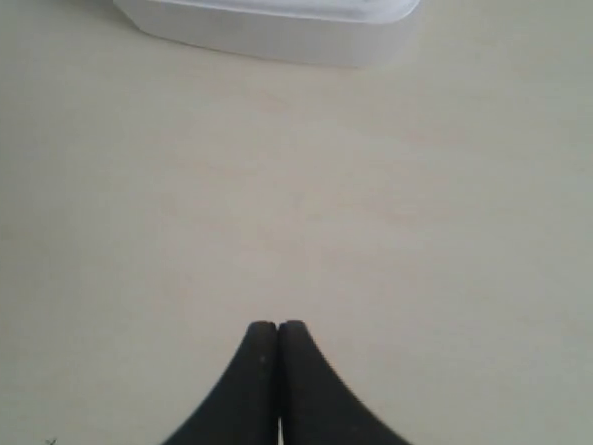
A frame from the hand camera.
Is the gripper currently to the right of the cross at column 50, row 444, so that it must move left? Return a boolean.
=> true
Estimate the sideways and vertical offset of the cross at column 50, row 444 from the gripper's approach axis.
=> left: 13.3 cm, then down: 15.7 cm
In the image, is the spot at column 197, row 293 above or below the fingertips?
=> above
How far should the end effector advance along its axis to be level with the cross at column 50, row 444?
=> 13.3 cm
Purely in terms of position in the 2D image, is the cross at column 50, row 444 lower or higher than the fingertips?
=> lower
